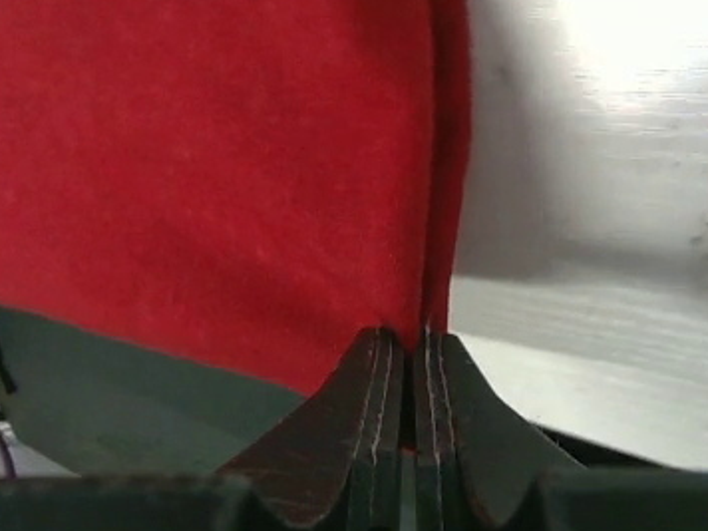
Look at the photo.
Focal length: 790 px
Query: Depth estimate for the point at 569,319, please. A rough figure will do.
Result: 168 mm
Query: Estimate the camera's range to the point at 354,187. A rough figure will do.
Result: 166 mm
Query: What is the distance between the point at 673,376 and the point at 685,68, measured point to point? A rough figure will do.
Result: 66 mm
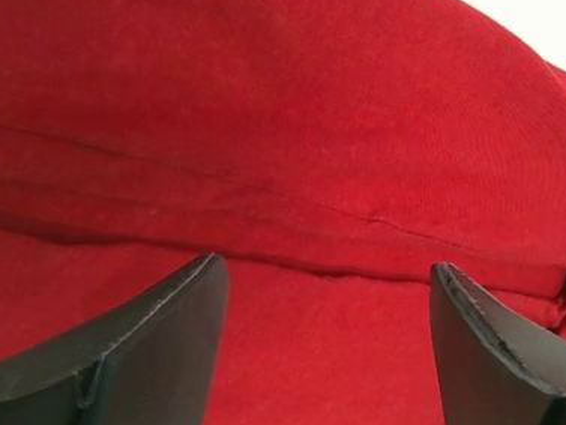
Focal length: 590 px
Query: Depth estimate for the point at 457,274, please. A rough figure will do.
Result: 129 mm
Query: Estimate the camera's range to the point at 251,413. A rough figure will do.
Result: 245 mm
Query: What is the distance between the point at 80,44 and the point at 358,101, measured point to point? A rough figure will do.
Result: 92 mm
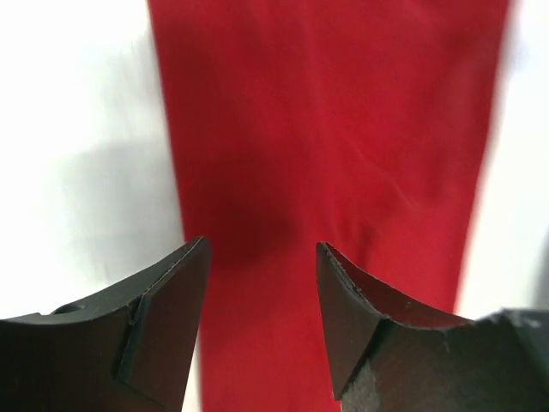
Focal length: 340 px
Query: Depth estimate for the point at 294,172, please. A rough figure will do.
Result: 176 mm
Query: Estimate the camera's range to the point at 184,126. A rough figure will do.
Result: 145 mm
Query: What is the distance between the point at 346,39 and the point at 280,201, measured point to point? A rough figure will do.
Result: 89 mm
